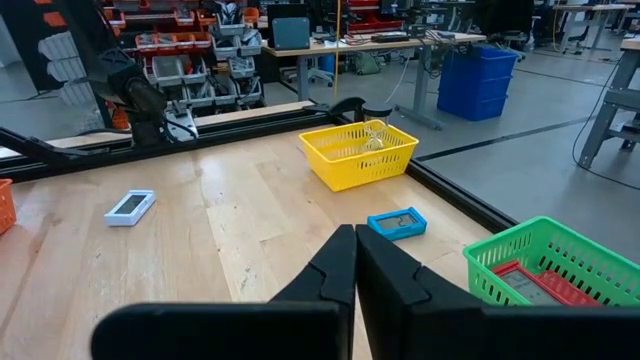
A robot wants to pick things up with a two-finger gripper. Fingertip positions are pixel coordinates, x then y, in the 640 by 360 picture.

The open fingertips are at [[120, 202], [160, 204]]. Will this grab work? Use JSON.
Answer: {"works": true}

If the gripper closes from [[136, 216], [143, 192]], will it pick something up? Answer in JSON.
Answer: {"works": false, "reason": "finger_hits_object"}

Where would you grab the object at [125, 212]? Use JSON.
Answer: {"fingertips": [[123, 231], [157, 193]]}

